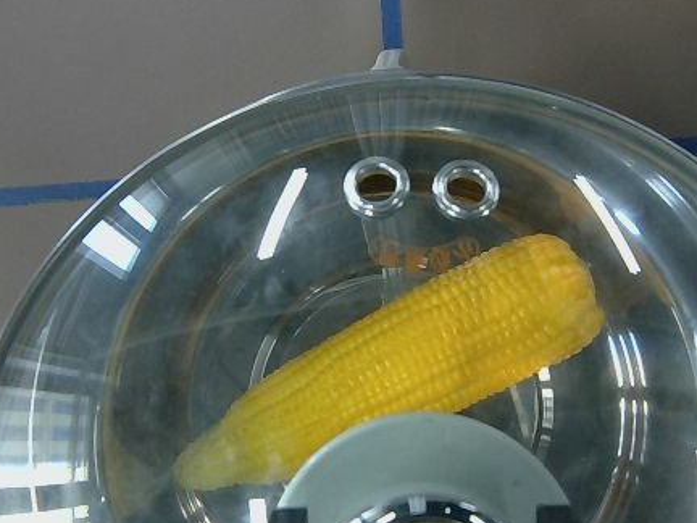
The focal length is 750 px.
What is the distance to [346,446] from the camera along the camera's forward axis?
0.161 meters

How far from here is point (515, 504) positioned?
150mm

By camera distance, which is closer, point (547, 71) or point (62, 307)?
point (62, 307)

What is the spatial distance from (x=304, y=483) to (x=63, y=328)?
0.104m

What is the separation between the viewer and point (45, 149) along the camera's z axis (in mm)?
391

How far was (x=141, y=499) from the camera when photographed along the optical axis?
253 mm

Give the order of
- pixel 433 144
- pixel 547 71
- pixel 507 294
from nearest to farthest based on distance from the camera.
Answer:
pixel 433 144 < pixel 507 294 < pixel 547 71

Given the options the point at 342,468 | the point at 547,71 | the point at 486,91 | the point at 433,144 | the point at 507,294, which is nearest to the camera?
the point at 342,468

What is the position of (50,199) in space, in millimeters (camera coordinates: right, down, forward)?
(-153, -32, 389)

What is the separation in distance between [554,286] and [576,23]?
0.170 metres

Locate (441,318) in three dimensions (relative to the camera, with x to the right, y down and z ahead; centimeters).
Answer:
(3.5, 2.1, 27.7)

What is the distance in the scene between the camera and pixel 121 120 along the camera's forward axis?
1.276ft

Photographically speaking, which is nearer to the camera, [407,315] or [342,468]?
[342,468]

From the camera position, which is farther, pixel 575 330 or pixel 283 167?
pixel 575 330

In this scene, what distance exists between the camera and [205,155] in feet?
0.740

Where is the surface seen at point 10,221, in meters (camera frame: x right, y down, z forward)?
(-0.174, -0.020, 0.390)

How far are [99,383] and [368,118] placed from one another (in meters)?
0.119

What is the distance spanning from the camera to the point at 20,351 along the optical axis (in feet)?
0.705

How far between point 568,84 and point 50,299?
269 mm

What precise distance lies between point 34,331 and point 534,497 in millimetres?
147

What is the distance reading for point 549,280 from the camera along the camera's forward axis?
0.273 meters

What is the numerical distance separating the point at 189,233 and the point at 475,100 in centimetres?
9.8

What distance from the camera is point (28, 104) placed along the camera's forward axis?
15.51 inches
